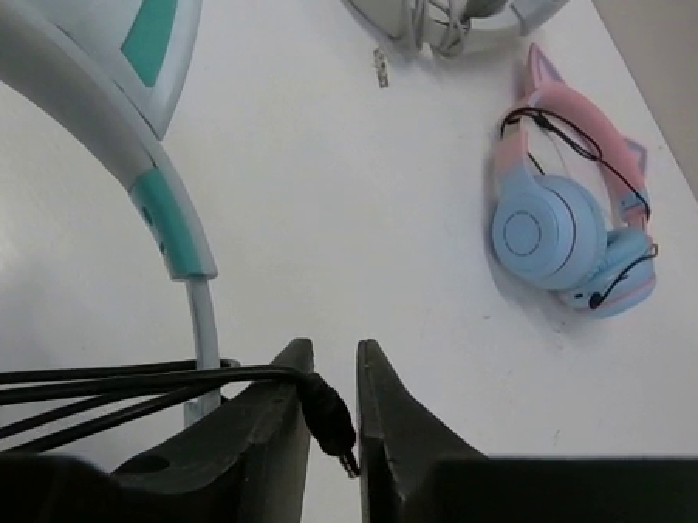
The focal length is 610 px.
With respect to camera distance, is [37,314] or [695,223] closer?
[37,314]

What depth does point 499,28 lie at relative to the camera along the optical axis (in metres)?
0.454

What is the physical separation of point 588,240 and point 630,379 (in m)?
0.193

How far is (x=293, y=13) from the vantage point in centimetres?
42.3

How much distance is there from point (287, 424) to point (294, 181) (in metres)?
0.312

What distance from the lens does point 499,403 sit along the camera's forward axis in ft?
1.503

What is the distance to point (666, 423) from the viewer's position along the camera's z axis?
56.8 centimetres

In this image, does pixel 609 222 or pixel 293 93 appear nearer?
pixel 293 93

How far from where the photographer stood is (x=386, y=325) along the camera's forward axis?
0.415 m

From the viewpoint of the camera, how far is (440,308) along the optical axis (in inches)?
17.49

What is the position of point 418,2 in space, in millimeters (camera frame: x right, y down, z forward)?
(48, -180, 423)

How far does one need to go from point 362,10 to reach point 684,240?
1.426 feet

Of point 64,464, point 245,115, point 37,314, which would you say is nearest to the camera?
point 64,464

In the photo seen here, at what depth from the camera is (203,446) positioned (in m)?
0.081

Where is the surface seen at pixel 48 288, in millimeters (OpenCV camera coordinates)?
(-153, 14, 309)

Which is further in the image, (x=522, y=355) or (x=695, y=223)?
(x=695, y=223)

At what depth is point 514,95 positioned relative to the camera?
0.533 m

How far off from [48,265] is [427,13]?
297 mm

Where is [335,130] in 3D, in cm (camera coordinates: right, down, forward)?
(-1.0, -9.0, 42.2)

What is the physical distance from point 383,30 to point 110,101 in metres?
0.371

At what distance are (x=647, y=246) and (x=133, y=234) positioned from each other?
37.3 centimetres

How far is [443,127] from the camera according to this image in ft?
1.571

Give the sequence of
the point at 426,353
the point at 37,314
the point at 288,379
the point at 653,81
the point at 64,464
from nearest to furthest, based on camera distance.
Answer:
1. the point at 64,464
2. the point at 288,379
3. the point at 37,314
4. the point at 426,353
5. the point at 653,81
